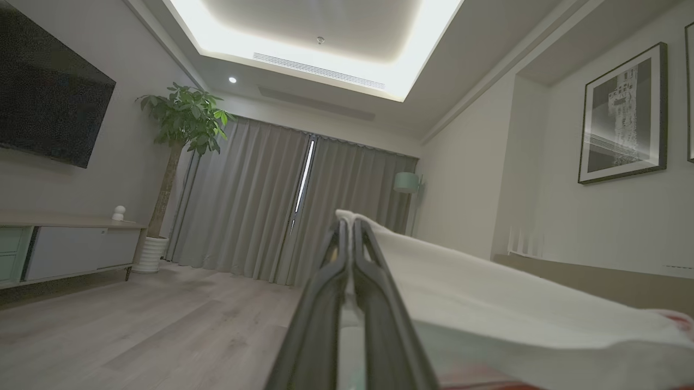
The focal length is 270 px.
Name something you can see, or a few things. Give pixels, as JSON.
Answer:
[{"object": "wall television", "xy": [47, 103]}]

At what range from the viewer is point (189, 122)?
2669mm

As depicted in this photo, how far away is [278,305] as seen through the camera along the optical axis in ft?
8.105

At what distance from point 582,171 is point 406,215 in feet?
7.518

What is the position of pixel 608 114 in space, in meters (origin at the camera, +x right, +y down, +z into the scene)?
(1.372, -0.424, 1.349)

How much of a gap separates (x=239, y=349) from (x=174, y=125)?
2.186m

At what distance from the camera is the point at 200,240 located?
10.868ft

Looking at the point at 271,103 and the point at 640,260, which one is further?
the point at 271,103

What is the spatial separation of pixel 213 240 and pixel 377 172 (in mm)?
2306

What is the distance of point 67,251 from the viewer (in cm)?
157.2

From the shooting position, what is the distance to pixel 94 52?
1882 mm

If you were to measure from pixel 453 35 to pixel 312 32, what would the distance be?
123.2 centimetres

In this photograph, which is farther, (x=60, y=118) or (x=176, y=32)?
(x=176, y=32)

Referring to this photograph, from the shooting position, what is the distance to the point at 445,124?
300.2 cm

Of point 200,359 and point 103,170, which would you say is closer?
point 200,359

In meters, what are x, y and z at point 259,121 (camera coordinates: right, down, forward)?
(-1.176, -0.983, 3.607)

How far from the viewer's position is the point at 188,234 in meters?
3.298

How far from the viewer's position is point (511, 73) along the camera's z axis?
1.937 meters
